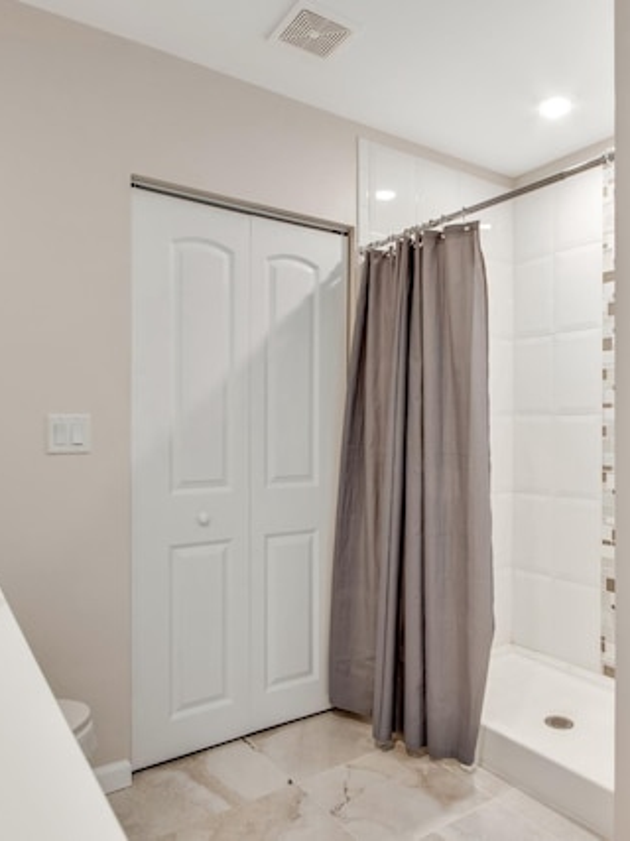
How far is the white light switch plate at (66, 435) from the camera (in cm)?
189.5
